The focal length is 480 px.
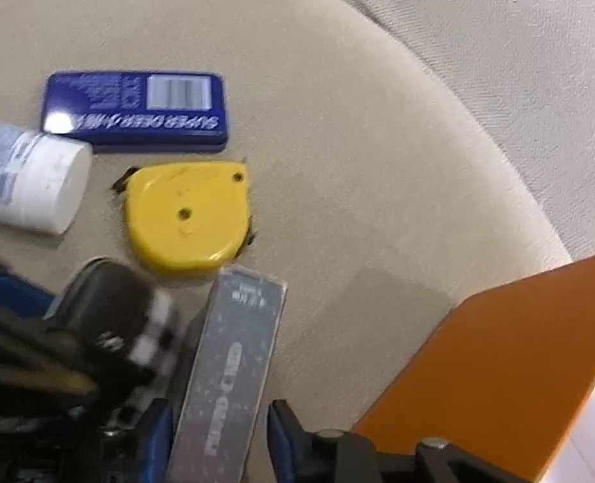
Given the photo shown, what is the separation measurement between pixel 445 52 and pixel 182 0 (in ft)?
0.621

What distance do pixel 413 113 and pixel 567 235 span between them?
0.450 ft

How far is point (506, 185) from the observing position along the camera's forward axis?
317mm

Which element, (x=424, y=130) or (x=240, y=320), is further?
(x=424, y=130)

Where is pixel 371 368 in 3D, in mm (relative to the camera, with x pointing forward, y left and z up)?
(244, -40, -66)

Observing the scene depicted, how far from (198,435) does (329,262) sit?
151mm

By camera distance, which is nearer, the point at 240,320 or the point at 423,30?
the point at 240,320

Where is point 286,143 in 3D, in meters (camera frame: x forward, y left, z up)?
(0.284, 0.006, 0.059)

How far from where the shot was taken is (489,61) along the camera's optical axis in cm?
29.9

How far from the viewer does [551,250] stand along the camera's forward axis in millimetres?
308

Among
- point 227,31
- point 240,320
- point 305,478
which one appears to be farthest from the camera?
point 227,31

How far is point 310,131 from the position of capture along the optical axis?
0.292 metres

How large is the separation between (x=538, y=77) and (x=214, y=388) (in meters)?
0.285

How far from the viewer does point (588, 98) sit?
10.24 inches

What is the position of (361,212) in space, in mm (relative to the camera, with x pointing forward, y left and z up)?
(279, -38, 18)

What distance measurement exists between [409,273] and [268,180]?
0.318ft

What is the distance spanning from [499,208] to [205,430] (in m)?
0.264

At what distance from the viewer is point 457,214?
0.299 m

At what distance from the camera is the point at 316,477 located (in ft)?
0.300

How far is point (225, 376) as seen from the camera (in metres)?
0.132

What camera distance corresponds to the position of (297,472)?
0.091 metres

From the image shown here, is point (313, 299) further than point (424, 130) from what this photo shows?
No

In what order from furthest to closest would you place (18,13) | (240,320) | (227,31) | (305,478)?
(227,31), (18,13), (240,320), (305,478)
